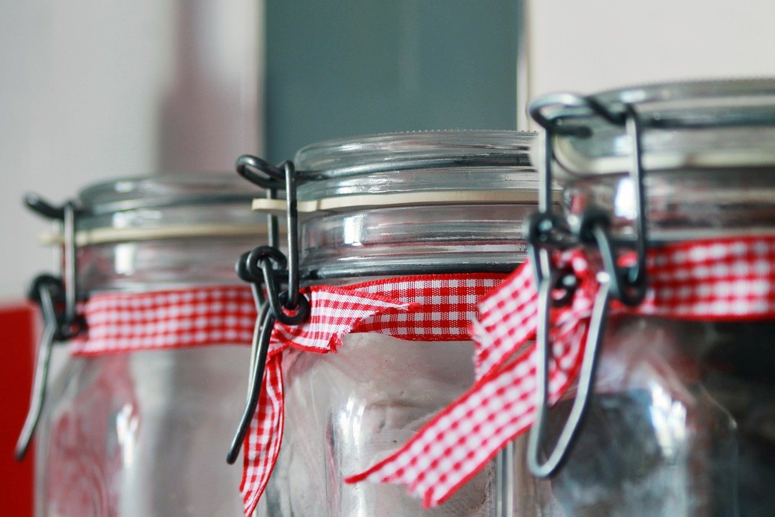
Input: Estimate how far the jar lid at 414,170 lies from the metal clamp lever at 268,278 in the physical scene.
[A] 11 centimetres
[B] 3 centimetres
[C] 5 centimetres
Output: C
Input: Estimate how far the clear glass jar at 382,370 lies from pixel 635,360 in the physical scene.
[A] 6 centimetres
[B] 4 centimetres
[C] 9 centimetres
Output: C
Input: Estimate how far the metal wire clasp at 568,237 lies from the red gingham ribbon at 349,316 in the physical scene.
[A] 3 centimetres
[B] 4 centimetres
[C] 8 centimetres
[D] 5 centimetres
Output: C
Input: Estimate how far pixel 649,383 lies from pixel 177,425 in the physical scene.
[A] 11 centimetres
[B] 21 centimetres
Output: B
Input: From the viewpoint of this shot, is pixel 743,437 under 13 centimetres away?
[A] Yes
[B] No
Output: B
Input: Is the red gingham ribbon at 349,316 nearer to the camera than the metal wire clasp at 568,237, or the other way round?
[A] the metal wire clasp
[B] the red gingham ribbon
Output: A
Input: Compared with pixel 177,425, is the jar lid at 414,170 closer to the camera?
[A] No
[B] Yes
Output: B
